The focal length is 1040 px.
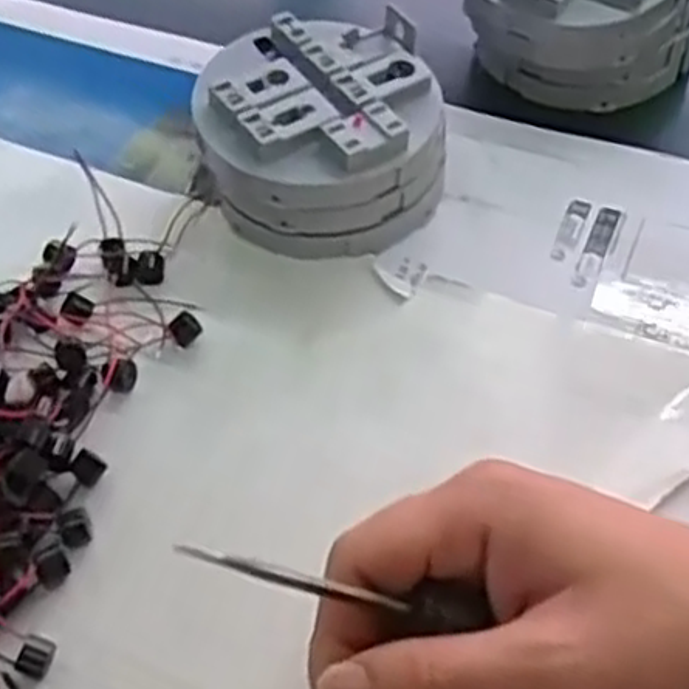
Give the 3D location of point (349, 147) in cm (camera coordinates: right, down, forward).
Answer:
(0.2, -7.6, 40.0)

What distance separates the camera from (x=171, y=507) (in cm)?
37.4

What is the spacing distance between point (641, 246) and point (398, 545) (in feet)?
0.666

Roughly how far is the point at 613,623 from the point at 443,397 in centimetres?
14.3

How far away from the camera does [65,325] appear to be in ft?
1.354

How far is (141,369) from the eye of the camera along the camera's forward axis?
0.407 meters

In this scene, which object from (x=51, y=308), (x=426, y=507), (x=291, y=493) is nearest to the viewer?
(x=426, y=507)

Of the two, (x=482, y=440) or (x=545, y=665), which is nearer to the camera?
(x=545, y=665)

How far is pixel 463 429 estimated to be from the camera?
0.385 meters

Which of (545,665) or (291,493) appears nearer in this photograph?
(545,665)

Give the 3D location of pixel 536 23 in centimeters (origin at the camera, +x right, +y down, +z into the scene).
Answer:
(8.7, -14.5, 46.0)

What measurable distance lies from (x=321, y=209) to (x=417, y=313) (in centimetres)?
5.7

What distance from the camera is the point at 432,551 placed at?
0.286m

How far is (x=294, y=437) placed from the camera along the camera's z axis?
0.390 meters

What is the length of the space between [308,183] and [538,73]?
0.153 metres

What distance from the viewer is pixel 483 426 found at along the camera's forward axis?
1.264 ft

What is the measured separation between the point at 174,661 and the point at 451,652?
0.363 feet

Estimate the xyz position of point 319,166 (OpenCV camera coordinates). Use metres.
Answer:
(-0.010, -0.069, 0.401)

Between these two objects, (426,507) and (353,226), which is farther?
(353,226)

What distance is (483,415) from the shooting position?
1.275 ft

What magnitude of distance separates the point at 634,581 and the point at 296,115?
23.4 cm

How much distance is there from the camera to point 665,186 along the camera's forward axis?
45.0cm

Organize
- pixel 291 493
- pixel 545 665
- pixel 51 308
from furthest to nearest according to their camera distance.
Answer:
pixel 51 308
pixel 291 493
pixel 545 665
